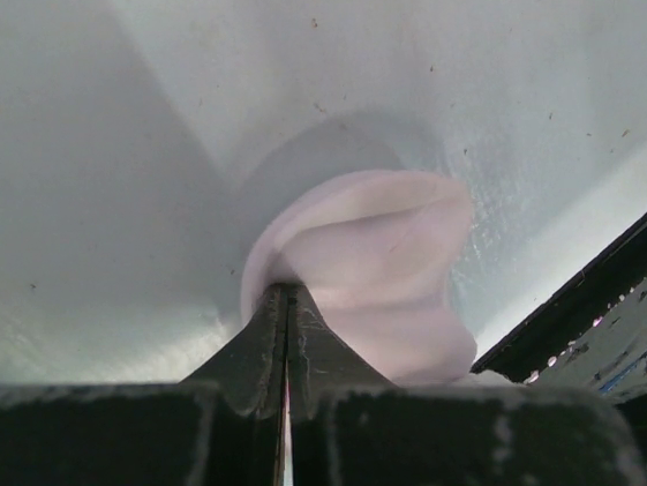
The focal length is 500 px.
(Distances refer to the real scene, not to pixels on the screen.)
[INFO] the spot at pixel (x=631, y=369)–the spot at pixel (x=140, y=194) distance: 30.5 cm
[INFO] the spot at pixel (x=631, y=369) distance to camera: 30.4 cm
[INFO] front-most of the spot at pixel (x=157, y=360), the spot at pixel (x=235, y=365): the spot at pixel (x=235, y=365)
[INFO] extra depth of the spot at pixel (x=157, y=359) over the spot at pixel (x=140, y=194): 2.1 cm
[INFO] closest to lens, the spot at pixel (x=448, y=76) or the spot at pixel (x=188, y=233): the spot at pixel (x=188, y=233)
